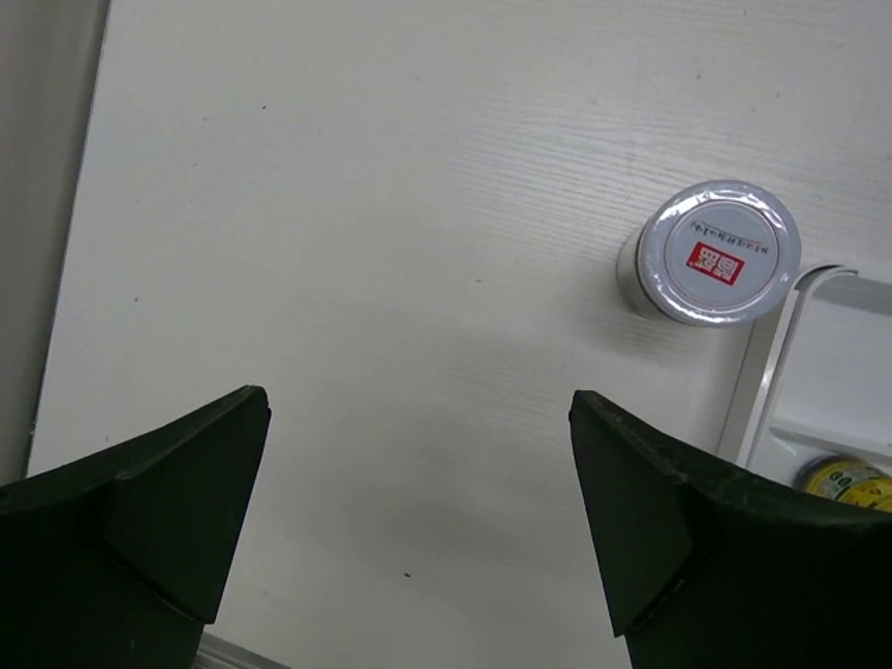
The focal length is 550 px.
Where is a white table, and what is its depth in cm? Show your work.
Pixel: (350, 209)
Opposite edges: (53, 334), (747, 334)
Size in the image = 747 - 53 = 694 px
Actual size ≈ 47.7 cm
Distance from the camera = focal length * actual size / size in the image = 550 * 47.7 / 694 = 37.8 cm
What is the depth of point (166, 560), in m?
0.098
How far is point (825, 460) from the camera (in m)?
0.290
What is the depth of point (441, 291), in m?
0.345
